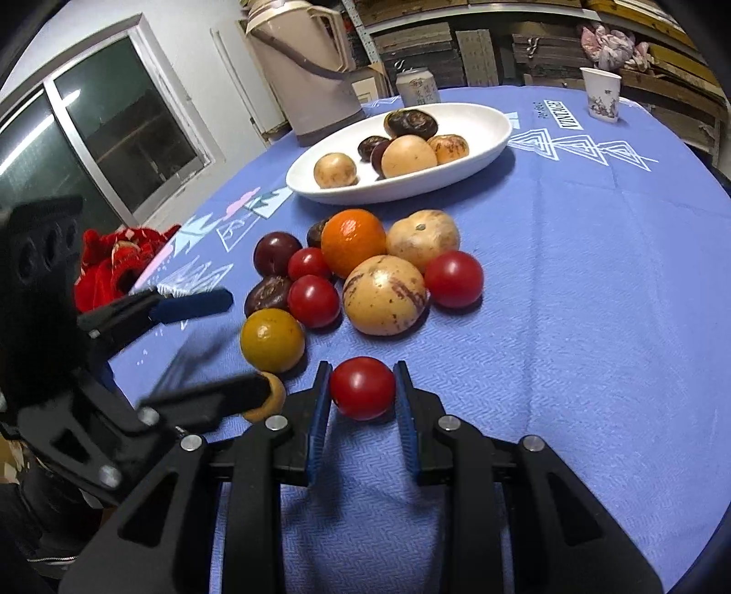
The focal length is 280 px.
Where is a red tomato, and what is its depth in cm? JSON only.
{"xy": [362, 387], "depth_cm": 10.4}
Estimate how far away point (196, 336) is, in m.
0.216
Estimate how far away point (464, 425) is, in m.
0.075
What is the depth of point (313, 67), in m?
0.360
